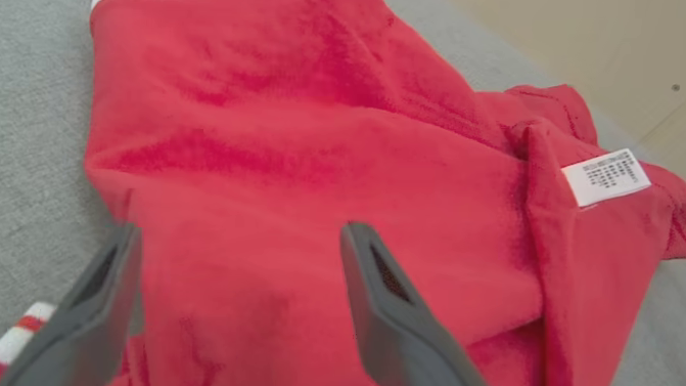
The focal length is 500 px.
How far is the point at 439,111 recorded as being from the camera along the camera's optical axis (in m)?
0.263

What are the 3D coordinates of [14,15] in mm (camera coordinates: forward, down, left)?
(230, -91, 166)

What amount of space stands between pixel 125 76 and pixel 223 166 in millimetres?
52

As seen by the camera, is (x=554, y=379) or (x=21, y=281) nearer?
(x=21, y=281)

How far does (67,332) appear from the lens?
7.1 centimetres

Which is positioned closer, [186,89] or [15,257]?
[15,257]

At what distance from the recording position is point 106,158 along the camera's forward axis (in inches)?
6.54

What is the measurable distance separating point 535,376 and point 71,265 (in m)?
0.172

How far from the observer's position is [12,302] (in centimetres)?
13.5

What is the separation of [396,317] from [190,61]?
6.33 inches

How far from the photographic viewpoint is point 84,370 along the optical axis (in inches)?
2.78

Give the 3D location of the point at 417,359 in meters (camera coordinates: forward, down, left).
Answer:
(0.077, 0.024, -0.010)

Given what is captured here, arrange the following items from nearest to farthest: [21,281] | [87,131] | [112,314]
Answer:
[112,314]
[21,281]
[87,131]

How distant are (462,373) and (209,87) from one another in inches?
6.43

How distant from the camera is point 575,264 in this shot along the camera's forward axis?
23.3 cm

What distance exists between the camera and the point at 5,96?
0.187m

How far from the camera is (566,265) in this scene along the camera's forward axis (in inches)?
8.85

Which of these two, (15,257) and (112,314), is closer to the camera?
(112,314)

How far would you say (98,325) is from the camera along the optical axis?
0.244 ft

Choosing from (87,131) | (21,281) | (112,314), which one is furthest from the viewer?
(87,131)

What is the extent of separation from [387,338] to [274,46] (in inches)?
6.93

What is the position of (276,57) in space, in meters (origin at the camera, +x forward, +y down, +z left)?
(0.229, -0.062, 0.030)

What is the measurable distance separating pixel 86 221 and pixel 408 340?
132mm
